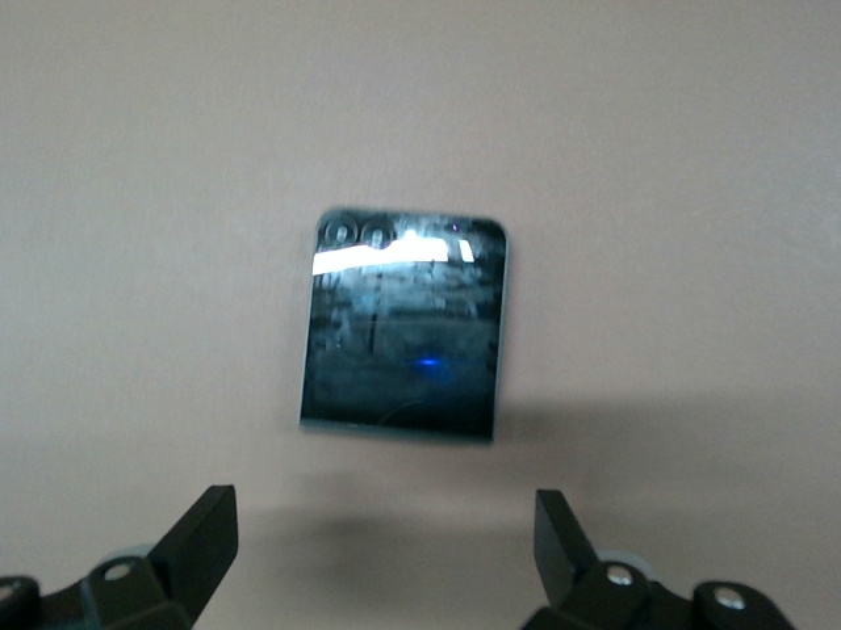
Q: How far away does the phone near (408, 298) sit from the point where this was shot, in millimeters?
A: 193 mm
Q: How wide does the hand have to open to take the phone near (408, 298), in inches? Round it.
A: 3 in
